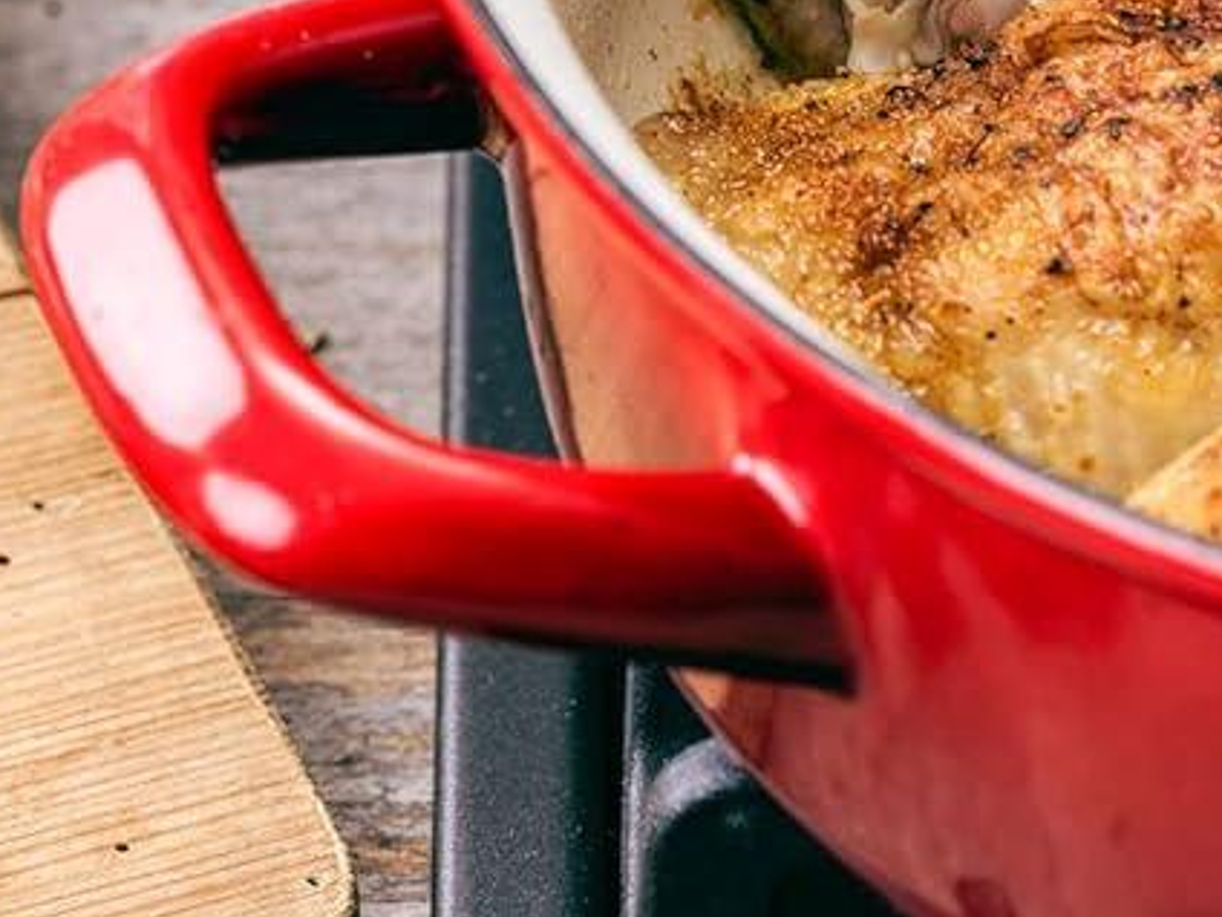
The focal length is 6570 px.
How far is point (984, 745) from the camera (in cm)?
50.4
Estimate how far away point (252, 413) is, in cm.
50.1
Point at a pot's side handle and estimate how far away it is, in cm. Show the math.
Pixel: (318, 436)
Opposite edges: (76, 108), (837, 670)
Apparent span = √((837 − 76)² + (670 − 108)²) = 946 px
Physical span ≈ 7.3 cm
Distance from the camera = focal length × physical span ÷ apparent span = 6570 × 7.3 ÷ 946 = 50.7 cm
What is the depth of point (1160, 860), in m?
0.499
